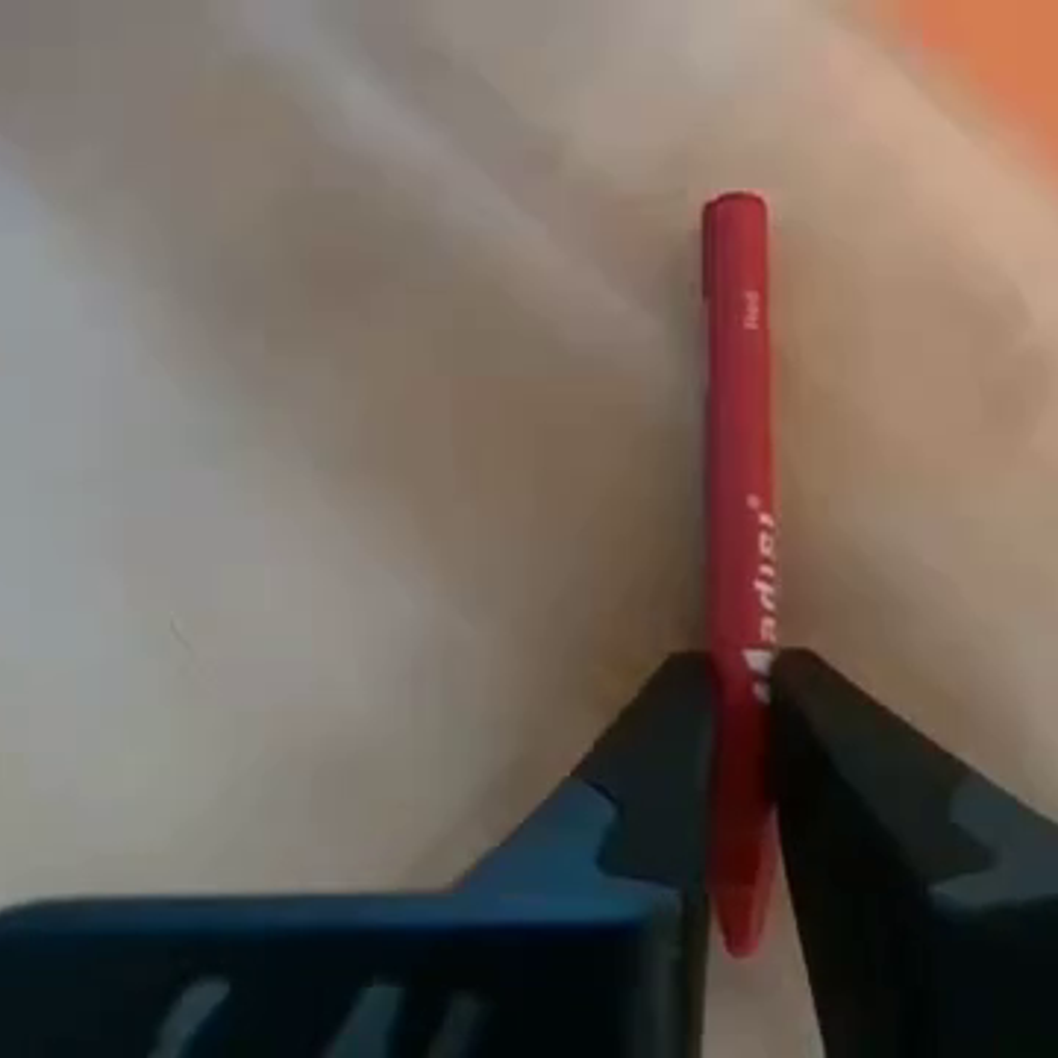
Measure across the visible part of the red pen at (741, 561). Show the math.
Real size ≈ 8.4 cm
Endpoints: (738, 192), (745, 956)
Size in pixels = √((745 − 738)² + (956 − 192)²) = 764 px
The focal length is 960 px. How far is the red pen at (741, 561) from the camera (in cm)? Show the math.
Distance from the camera = focal length × real size / size in pixels = 960 × 8.4 / 764 = 10.6 cm
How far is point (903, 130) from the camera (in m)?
0.122
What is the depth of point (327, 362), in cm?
11.7
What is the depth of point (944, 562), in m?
0.115
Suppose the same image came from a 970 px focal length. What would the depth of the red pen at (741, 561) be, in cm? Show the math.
Distance from the camera = focal length × real size / size in pixels = 970 × 8.4 / 764 = 10.7 cm
